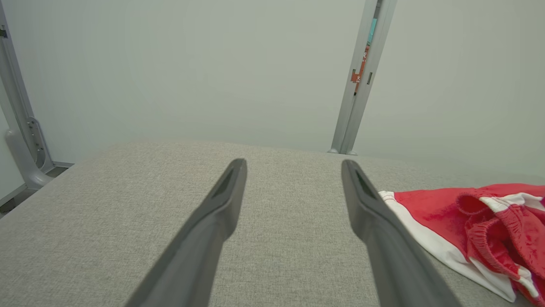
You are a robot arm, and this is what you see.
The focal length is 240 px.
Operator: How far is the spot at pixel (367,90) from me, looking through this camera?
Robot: About 70.5 centimetres
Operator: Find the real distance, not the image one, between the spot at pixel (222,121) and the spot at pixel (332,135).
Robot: About 35.9 centimetres
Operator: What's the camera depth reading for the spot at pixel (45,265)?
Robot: About 22.1 centimetres
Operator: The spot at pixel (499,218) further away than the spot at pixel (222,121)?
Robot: No
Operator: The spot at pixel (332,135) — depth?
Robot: About 77.7 centimetres
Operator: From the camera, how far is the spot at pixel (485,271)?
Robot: About 23.0 centimetres
